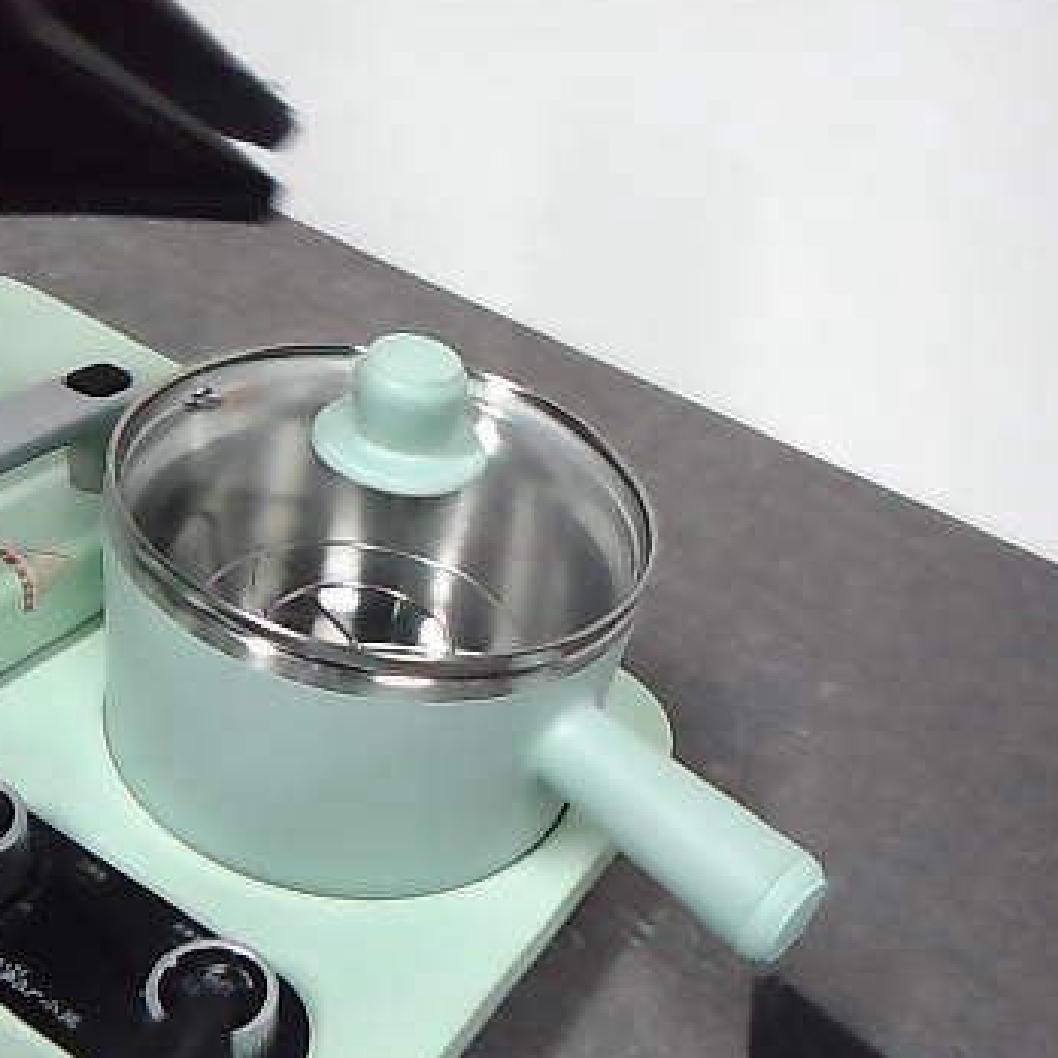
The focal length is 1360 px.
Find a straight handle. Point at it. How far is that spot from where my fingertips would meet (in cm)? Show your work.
Where the fingertips would meet: at (498, 1030), depth ≈ 12.3 cm
Straight handle: at (677, 832), depth ≈ 35.5 cm
Ahead = object depth - fingertip depth = 35.5 - 12.3 = 23.2 cm
Right of the fingertips ≈ 4.8 cm
Down from the fingertips ≈ 0.4 cm
Total distance = √(ahead² + right² + down²) = √(23.2² + 4.8² + 0.4²) = 23.7 cm
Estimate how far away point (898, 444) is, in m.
0.75
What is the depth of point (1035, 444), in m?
0.71
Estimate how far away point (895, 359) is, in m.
0.73
